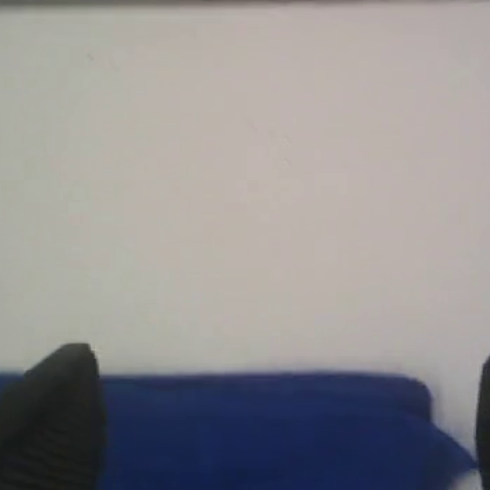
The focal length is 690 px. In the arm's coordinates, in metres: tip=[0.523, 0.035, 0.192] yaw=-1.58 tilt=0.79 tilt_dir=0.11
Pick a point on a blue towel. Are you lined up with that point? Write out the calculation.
Blue towel: at (238, 472)
Where the gripper would land if it went straight down: (330, 477)
Offset right in the picture ≈ -0.039 m
Offset up in the picture ≈ 0.002 m
Picture right, in the arm's axes = (cos(yaw), sin(yaw)) = (cos(-1.58), sin(-1.58)) = (-0.009, -1.000)
Picture up, in the arm's axes = (-sin(yaw), cos(yaw)) = (1.000, -0.009)
Move = offset right · picture right + offset up · picture up = -0.039 · (-0.009, -1.000) + 0.002 · (1.000, -0.009) = (0.002, 0.039) m
Target = tip + move = (0.523, 0.035) + (0.002, 0.039) = (0.525, 0.074) m
Length of the move = √(0.002² + 0.039²) = 0.039 m
Lined up (within 0.02 m)? 0.039 ≥ 0.02, so no
